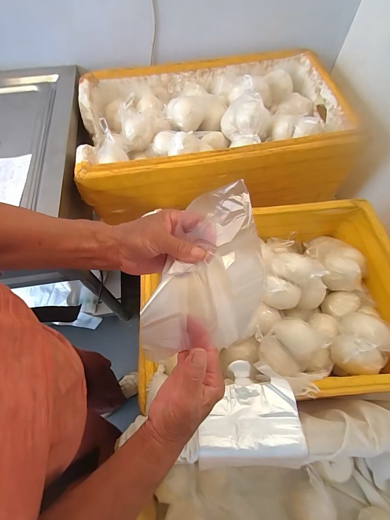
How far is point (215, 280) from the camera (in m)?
0.257
